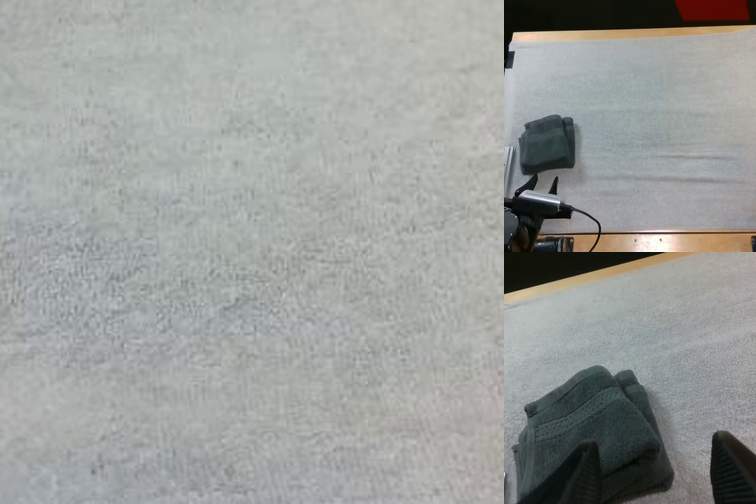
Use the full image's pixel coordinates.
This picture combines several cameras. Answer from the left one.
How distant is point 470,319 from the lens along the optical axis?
0.415 metres

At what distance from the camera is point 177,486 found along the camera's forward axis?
0.378 m

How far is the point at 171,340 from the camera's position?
1.366 ft

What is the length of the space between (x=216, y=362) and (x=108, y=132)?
0.125 metres

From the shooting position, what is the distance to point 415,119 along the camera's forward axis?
484 millimetres

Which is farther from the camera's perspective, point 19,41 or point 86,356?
point 19,41

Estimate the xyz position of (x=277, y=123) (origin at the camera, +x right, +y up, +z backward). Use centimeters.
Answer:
(1.0, 5.1, -48.8)

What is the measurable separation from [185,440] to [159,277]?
0.229 feet

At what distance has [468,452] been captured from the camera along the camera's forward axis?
0.380 meters

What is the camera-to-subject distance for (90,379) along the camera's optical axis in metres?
0.408

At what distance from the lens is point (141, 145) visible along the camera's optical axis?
0.484 metres

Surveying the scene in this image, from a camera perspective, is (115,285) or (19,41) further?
(19,41)

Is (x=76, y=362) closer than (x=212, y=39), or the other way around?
(x=76, y=362)

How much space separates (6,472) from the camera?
385 mm

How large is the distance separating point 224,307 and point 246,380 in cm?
3.2

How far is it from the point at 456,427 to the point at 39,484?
0.130 metres

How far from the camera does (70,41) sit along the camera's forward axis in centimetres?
53.2

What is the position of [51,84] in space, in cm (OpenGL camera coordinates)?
(-8.4, 7.0, -51.3)

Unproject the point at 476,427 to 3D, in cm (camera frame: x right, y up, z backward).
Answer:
(6.9, -5.4, -38.6)

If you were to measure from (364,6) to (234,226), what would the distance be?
140 mm
